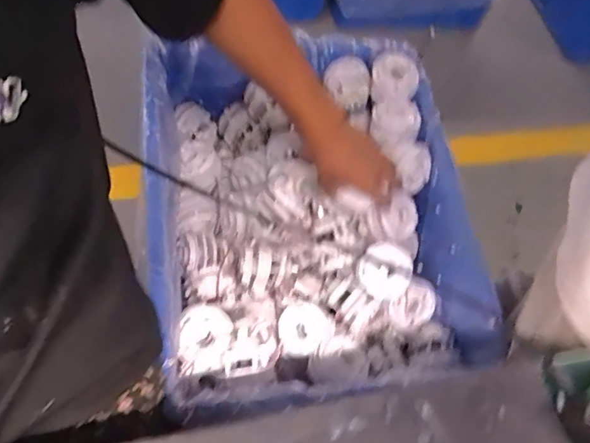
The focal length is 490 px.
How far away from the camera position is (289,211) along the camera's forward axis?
644 mm

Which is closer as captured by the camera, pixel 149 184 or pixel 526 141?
pixel 149 184

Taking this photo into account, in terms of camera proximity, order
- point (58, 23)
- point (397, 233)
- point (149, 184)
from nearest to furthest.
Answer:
point (58, 23) < point (149, 184) < point (397, 233)

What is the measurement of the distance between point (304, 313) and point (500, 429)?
34.0 cm

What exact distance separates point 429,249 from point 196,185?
35.2 centimetres

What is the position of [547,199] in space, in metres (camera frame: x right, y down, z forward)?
(0.616, -0.049, 1.208)

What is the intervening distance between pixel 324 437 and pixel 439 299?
1.350 ft

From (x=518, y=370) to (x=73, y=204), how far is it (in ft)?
1.174

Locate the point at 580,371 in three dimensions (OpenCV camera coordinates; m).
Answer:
(0.219, 0.116, 0.367)

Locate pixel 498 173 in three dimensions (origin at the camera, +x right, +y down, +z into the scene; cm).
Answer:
(52.9, -12.1, 128.9)

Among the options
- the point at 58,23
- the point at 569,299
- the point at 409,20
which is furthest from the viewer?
the point at 409,20

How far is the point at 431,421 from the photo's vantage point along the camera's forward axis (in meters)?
0.330

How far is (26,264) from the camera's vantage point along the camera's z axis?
354mm

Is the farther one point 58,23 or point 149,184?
point 149,184

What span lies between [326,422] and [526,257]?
3.714 feet

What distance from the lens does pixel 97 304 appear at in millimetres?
407

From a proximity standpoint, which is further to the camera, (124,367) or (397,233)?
(397,233)

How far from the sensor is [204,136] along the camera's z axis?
2.535 ft

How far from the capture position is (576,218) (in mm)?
441

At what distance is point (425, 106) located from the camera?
0.715m

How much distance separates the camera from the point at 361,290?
0.662m

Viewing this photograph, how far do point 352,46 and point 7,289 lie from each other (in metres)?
0.583

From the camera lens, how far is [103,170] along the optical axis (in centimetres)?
38.5
